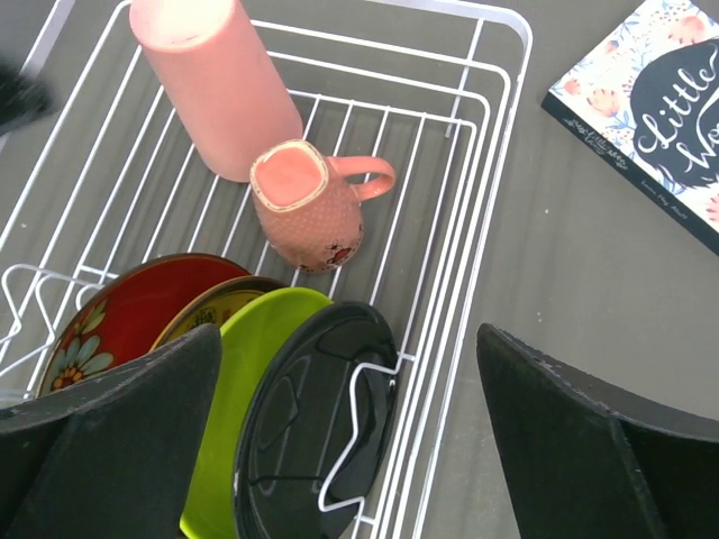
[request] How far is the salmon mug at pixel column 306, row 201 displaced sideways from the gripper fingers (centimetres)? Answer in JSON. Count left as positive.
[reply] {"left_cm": 2.6}
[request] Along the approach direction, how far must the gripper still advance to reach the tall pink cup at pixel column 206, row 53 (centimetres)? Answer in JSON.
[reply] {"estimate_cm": 16.5}
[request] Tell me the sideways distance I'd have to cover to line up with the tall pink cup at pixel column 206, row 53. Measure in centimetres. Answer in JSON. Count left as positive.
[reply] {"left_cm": 7.9}
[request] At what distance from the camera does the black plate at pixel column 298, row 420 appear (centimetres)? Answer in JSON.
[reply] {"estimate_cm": 22.2}
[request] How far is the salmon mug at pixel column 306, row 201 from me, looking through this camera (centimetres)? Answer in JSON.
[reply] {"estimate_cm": 24.7}
